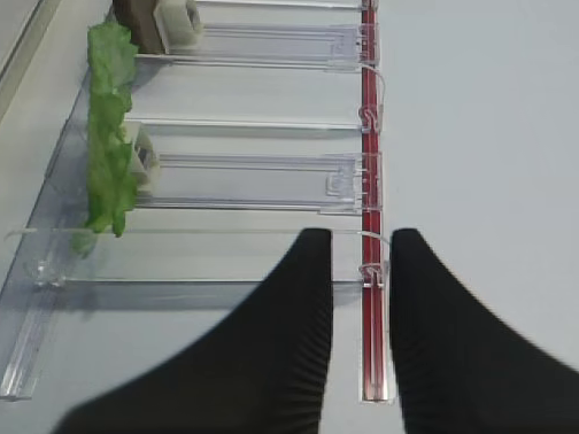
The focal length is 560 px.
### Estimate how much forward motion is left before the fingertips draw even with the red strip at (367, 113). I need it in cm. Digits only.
24.4

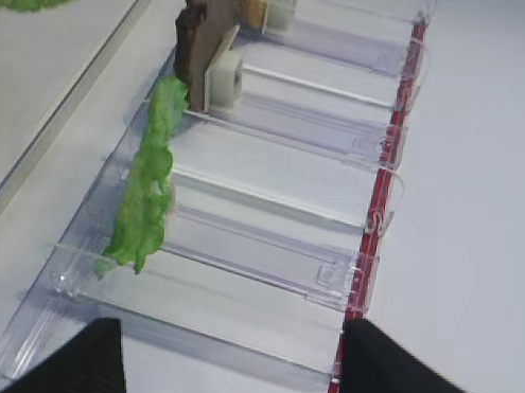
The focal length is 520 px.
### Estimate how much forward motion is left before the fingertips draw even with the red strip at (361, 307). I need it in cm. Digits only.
16.7

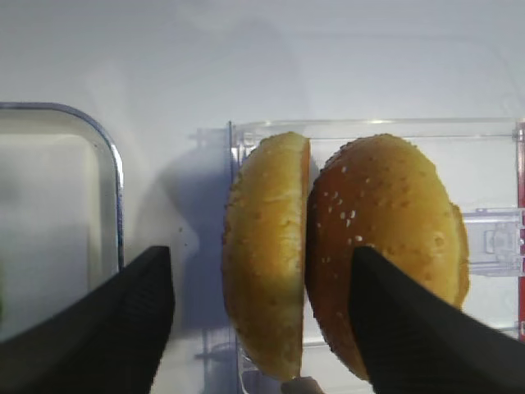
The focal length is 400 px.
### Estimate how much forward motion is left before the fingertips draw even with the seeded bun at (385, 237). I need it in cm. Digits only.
0.8

